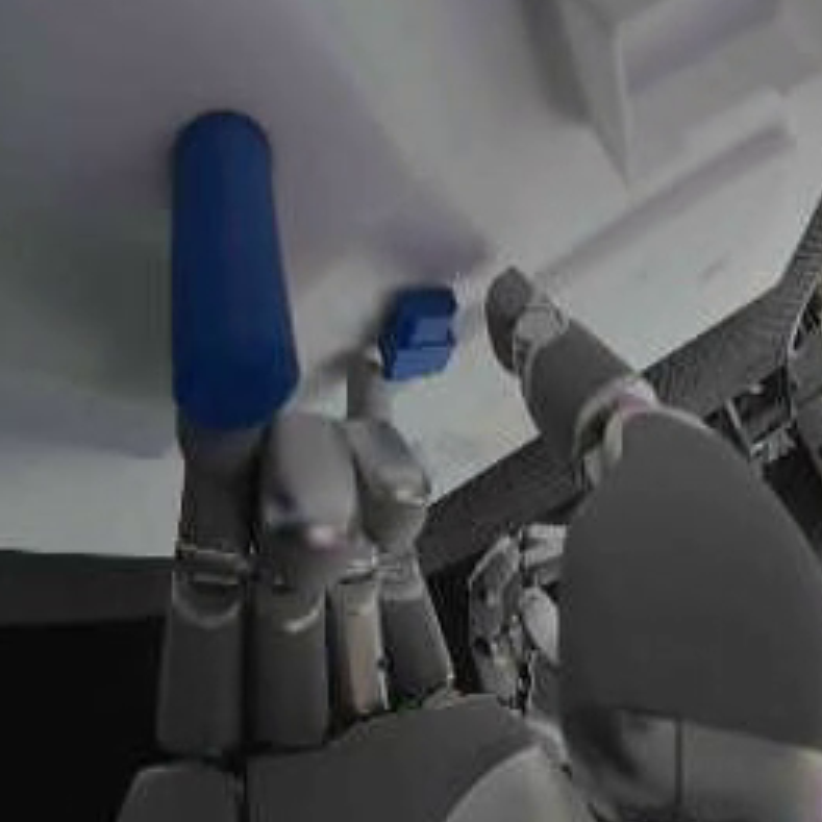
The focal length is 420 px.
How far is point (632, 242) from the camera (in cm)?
13.3
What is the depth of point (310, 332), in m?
0.120
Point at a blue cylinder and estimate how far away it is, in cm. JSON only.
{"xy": [229, 301], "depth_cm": 4.2}
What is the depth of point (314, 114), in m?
0.061
